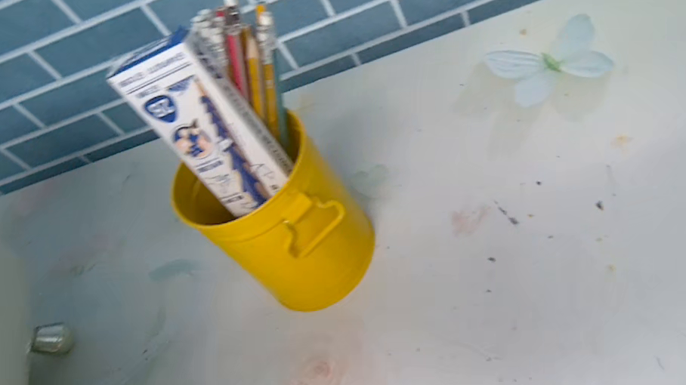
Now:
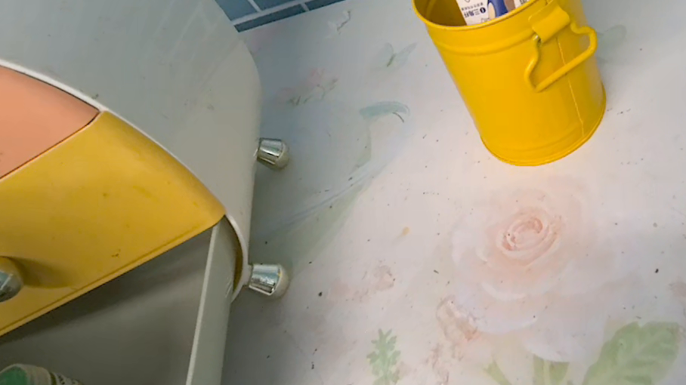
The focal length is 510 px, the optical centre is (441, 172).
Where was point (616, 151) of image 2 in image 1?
[386, 284]
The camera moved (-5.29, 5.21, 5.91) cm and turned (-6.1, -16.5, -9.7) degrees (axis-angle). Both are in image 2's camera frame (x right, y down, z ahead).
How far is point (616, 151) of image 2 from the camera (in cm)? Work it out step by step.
Match in image 1: (386, 284)
Lens distortion: small, but non-square pixels can throw off triangulation
Depth by eye: about 33.0 cm
